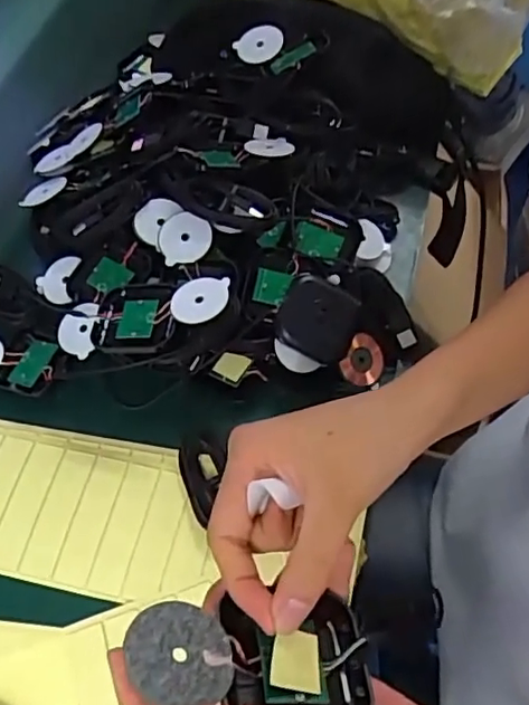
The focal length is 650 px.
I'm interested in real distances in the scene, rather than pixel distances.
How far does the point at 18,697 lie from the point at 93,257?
30.7 centimetres

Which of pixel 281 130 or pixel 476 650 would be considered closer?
pixel 476 650

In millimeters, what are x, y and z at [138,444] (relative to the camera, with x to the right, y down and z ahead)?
(-93, 67, 475)

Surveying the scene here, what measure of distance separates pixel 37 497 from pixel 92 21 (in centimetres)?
68.1

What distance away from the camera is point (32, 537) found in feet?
1.450

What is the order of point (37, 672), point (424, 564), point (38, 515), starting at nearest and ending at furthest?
point (37, 672) < point (38, 515) < point (424, 564)

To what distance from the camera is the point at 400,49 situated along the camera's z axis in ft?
2.009

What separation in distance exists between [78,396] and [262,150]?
0.802 feet

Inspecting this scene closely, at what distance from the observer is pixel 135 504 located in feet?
1.476

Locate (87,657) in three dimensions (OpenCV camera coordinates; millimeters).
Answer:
(-110, 189, 402)

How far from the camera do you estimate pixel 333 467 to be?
27.2cm

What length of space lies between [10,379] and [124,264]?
0.402ft

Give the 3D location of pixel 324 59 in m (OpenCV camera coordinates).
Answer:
(0.050, -0.243, 0.536)

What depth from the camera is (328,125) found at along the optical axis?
0.564 metres

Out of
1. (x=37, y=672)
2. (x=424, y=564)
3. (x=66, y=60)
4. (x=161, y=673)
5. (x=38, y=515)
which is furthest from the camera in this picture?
(x=66, y=60)

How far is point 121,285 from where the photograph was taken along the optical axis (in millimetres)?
484

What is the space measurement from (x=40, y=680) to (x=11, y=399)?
19.4 centimetres

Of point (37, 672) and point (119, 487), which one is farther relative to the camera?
point (119, 487)

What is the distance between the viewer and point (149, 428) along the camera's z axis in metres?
0.482

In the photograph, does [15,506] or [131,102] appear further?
[131,102]

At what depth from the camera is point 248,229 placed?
499mm

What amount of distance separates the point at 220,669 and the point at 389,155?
0.477 metres

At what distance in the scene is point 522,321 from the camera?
356mm
